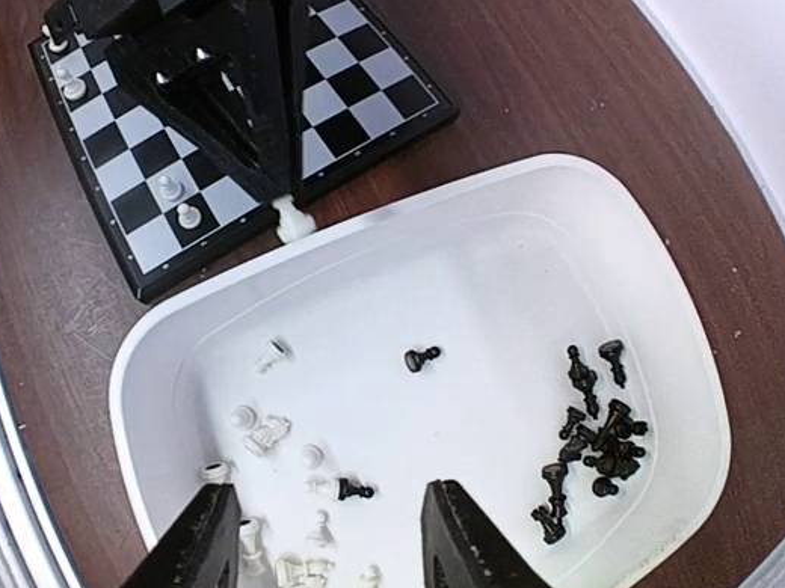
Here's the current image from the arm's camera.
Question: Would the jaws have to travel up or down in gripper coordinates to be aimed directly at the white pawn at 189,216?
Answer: Down.

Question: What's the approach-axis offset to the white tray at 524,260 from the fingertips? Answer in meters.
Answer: 0.261 meters.

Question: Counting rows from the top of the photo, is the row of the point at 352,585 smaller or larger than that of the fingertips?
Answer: Larger.

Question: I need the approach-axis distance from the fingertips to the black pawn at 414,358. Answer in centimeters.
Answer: 20.7 centimeters.

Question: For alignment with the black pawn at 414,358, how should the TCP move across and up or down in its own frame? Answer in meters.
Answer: Right: 0.058 meters; down: 0.121 meters.

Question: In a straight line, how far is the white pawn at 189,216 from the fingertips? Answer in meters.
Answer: 0.280 meters.

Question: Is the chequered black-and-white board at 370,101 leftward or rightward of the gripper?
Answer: Right.

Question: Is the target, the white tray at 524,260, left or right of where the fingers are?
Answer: Right.

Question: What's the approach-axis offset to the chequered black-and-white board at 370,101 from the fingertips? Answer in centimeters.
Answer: 33.1 centimeters.

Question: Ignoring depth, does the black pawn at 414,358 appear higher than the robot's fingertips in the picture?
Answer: Yes.

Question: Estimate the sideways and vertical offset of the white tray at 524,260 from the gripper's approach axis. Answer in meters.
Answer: Right: 0.147 meters; down: 0.075 meters.

